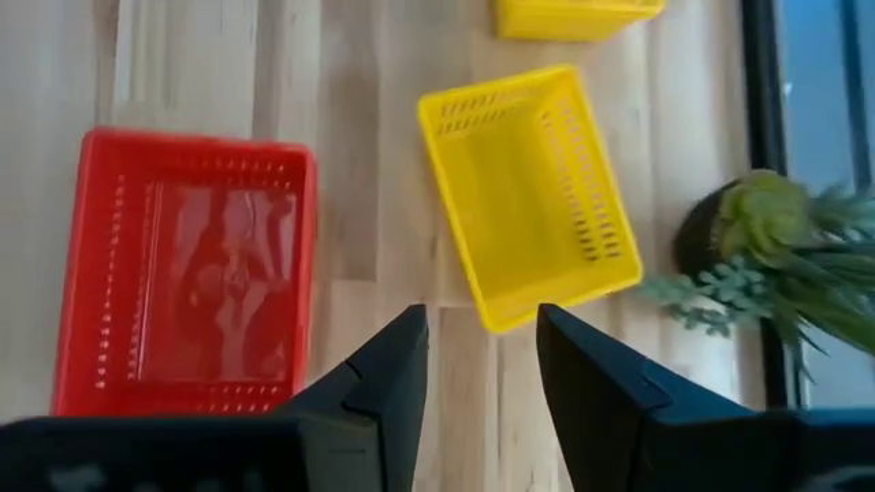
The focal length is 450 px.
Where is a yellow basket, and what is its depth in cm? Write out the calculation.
Location: (536, 19)
Opposite edges: (498, 20), (641, 20)
Span in the image = 641 − 498 = 143 px
True span ≈ 11.1 cm
Distance = focal length × true span ÷ span in the image = 450 × 11.1 ÷ 143 = 34.9 cm
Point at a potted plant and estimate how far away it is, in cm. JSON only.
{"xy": [773, 252], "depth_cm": 29.2}
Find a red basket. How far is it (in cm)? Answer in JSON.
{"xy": [186, 315], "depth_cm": 28.8}
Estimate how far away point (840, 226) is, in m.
0.29
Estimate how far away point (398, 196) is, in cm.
32.8
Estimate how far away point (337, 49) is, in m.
0.33
